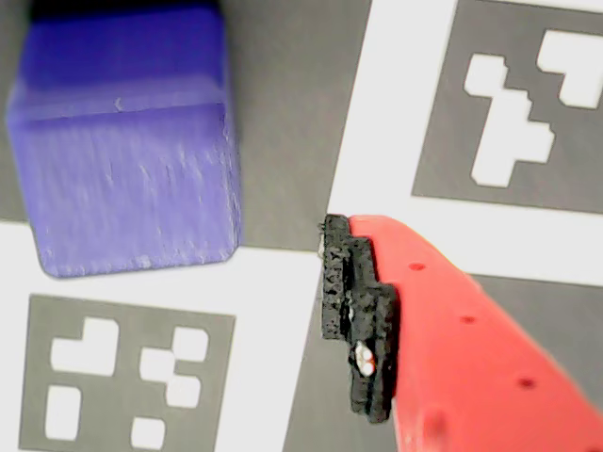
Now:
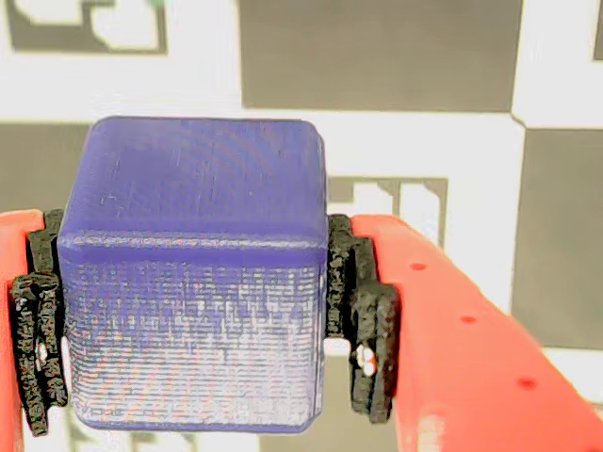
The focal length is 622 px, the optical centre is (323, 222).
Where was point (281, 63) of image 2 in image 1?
out of view
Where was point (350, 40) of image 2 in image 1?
out of view
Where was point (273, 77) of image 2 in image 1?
out of view
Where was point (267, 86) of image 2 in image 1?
out of view
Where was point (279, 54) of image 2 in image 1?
out of view
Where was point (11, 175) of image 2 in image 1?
out of view
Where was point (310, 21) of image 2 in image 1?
out of view
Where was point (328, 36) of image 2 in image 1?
out of view
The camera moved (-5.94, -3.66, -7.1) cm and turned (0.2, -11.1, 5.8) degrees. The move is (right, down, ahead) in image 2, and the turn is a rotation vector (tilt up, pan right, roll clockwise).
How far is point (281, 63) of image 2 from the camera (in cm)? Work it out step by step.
Match in image 1: out of view, so can't triangulate
Depth ≈ 15.0 cm
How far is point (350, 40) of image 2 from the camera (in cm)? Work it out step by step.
Match in image 1: out of view, so can't triangulate
Depth ≈ 14.5 cm
